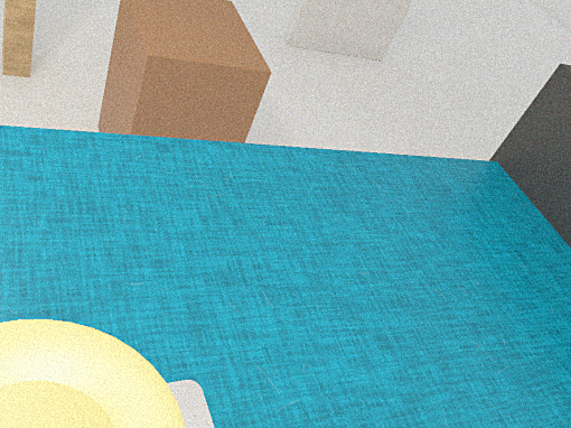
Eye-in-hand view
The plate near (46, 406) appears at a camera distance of 36.8 cm.
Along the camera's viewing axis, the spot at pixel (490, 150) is 277.8 cm out.
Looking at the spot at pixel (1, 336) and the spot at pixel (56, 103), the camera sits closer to the spot at pixel (1, 336).
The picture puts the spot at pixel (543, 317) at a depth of 62.6 cm.
